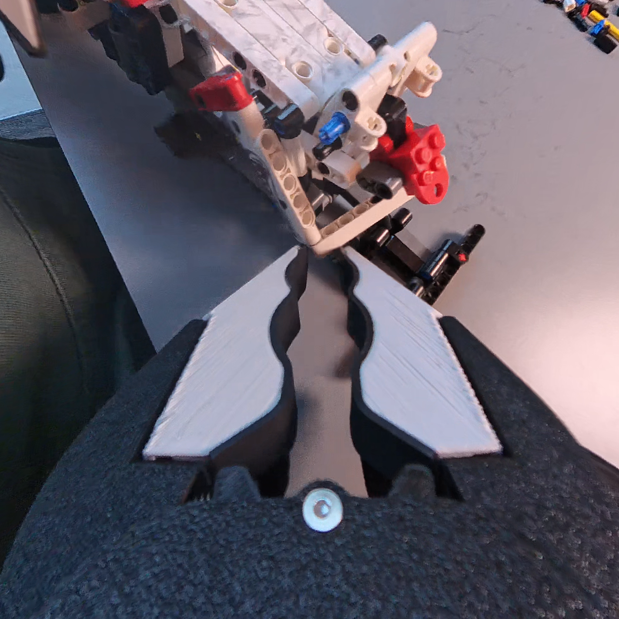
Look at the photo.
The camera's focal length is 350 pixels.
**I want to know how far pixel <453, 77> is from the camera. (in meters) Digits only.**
0.226

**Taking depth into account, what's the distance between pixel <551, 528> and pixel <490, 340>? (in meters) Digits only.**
0.139

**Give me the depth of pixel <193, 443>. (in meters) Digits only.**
0.068

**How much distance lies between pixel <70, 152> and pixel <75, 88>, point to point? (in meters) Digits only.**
0.042

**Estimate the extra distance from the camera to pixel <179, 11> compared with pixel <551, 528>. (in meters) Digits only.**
0.052

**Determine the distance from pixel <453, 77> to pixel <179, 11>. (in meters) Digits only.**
0.197

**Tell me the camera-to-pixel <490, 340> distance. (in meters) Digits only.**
0.179

